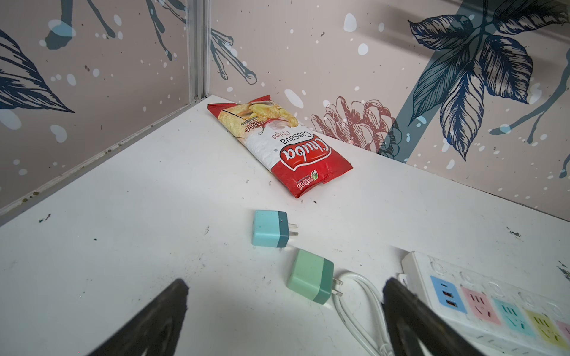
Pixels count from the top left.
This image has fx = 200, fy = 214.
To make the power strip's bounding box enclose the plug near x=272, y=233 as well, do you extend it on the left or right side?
left
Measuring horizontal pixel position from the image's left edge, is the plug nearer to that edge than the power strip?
yes
